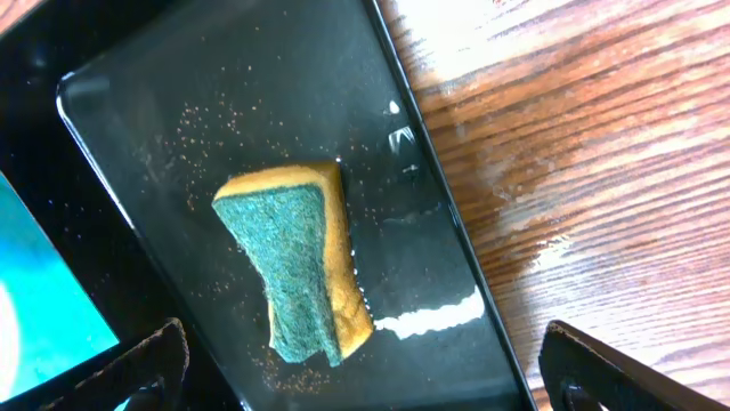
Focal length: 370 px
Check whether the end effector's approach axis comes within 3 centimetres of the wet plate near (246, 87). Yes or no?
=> no
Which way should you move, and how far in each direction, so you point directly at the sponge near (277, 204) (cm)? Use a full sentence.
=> Centering the claw on the sponge means moving it 3.5 centimetres to the left and 0.7 centimetres up.
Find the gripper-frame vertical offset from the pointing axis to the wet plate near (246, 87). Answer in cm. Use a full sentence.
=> The gripper's vertical error to the wet plate near (246, 87), expressed in its own frame, is 5.0 centimetres up.
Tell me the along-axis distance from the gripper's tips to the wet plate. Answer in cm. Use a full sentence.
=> Projected onto the approach axis, the distance from the fingertips to the wet plate comes to 10.4 centimetres.
